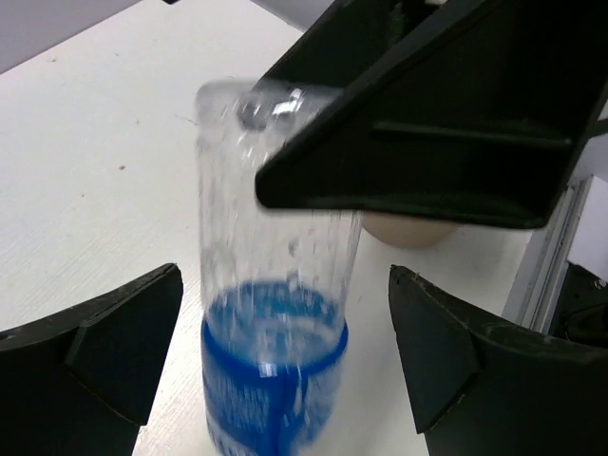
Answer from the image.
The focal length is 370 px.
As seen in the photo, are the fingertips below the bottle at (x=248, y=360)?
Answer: Nope.
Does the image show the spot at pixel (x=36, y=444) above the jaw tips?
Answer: Nope.
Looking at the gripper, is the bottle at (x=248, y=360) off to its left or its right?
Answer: Left, that's it.
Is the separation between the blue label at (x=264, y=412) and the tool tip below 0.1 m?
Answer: yep
